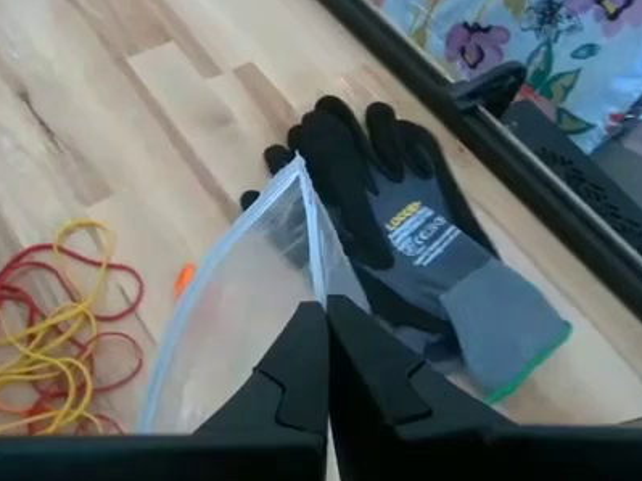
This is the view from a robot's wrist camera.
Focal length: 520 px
camera proximity the point at column 203, row 60 vs the point at column 629, row 214	the point at column 203, row 60
nearer item, the point at column 42, row 4 vs the point at column 353, row 243	the point at column 353, row 243
depth difference (the point at column 502, row 42 farther than the point at column 24, row 290)	36.4 inches
